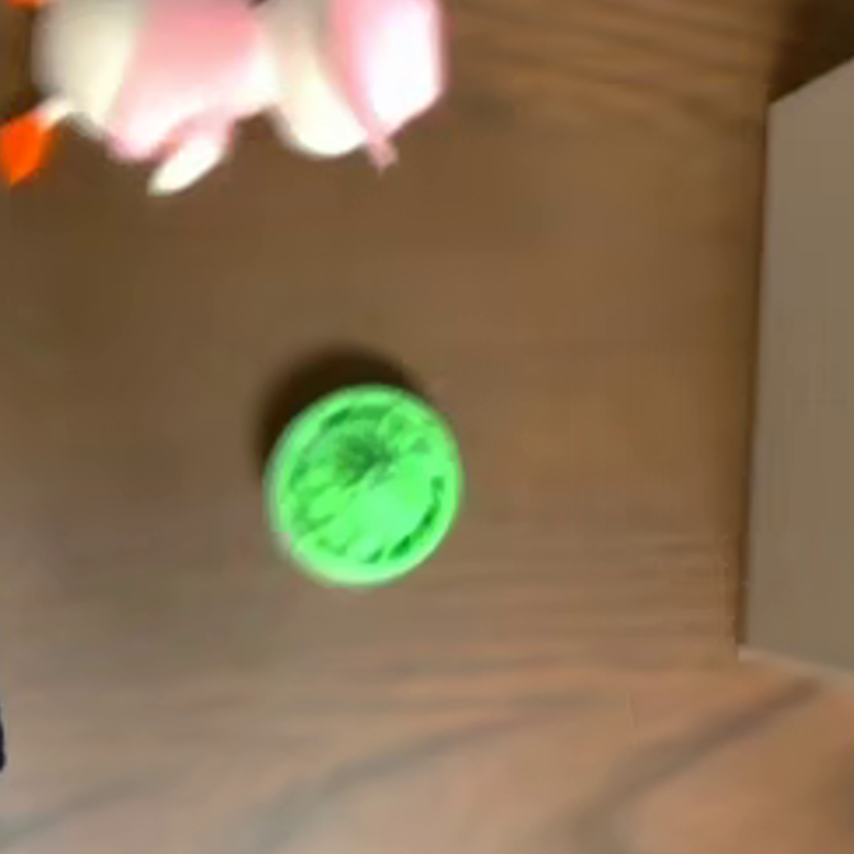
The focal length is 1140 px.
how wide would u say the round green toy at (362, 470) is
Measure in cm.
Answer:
5.2 centimetres
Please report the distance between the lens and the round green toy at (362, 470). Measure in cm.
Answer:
30.8 centimetres
